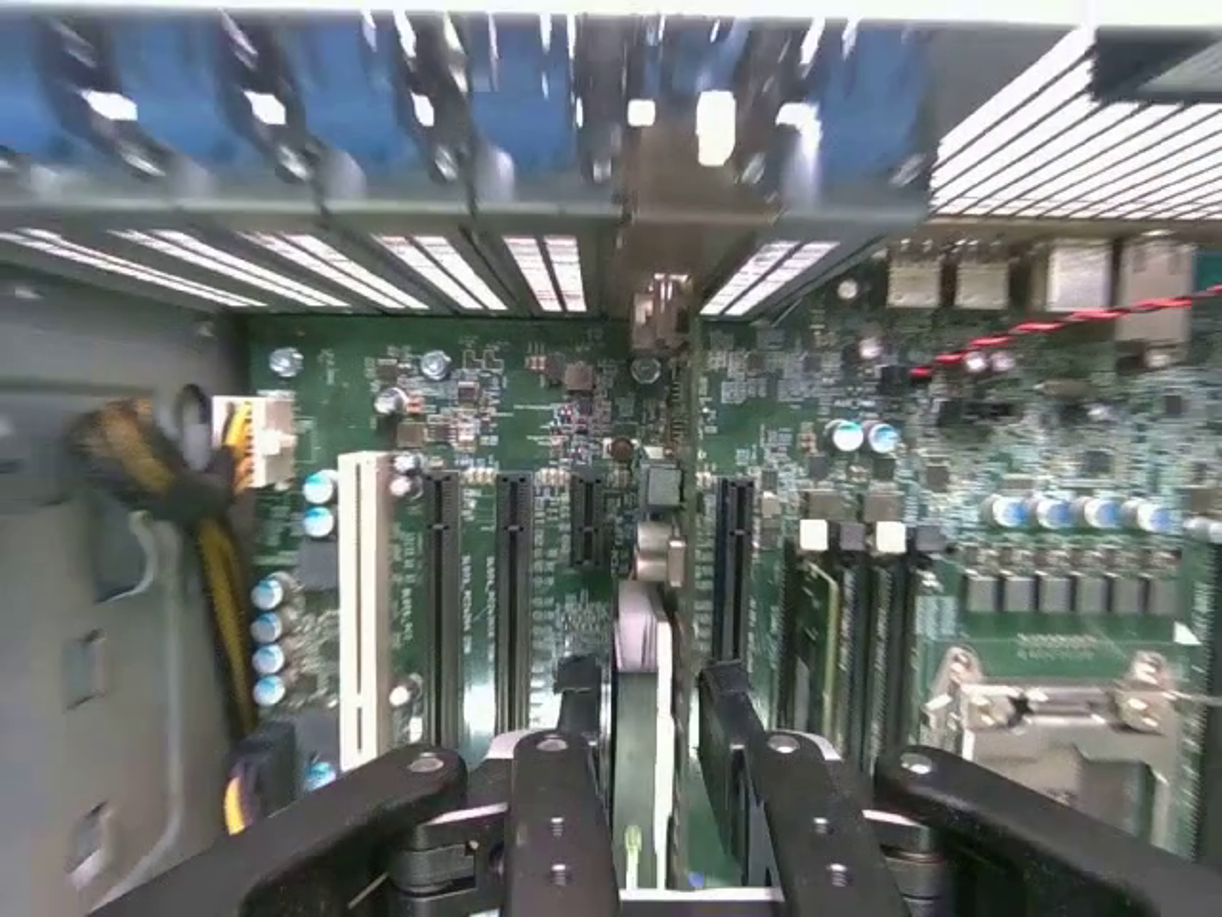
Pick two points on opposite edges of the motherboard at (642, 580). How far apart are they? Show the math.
Real size ≈ 26.7 cm
Edges: (256, 606), (1197, 545)
Apparent size = √((1197 − 256)² + (606 − 545)²) = 943 px
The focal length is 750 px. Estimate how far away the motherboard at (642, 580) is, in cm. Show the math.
Distance = focal length × real size / apparent size = 750 × 26.7 / 943 = 21.2 cm
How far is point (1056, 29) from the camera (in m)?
0.064
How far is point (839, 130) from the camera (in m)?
0.092
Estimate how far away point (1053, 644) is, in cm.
21.5
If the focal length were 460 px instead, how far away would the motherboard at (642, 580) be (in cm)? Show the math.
Distance = focal length × real size / apparent size = 460 × 26.7 / 943 = 13.0 cm
